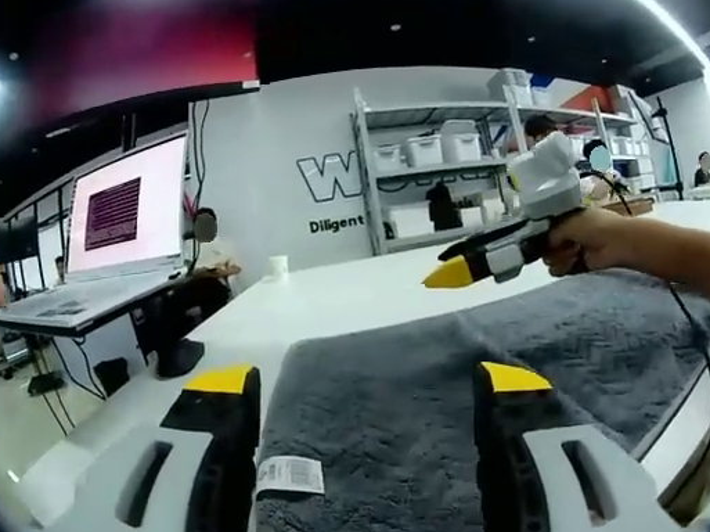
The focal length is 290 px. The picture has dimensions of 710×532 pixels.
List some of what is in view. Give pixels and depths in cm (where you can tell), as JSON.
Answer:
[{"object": "grey towel", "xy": [464, 374], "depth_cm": 24.2}, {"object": "white bench", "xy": [331, 302]}]

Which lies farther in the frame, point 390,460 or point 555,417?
point 390,460

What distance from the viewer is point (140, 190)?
40.7cm

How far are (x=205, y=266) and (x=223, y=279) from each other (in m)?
0.178

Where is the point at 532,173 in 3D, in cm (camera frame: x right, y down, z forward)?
(16.4, -8.2, 22.6)

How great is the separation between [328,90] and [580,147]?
2.938 m

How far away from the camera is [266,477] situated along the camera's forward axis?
14.2 cm

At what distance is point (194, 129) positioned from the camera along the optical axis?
94.82 inches

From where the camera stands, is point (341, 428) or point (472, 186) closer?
point (341, 428)

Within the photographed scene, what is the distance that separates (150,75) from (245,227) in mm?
2431

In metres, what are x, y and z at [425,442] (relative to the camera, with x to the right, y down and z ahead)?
(0.046, 0.121, 0.170)

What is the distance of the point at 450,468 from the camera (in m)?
0.139

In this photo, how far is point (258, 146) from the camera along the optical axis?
2.616m

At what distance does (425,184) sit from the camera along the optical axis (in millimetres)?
2889

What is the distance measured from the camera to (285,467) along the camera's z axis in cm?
15.0

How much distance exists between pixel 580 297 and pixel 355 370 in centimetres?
31.7

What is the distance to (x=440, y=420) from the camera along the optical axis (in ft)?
0.622

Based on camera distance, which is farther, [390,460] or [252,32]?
[252,32]
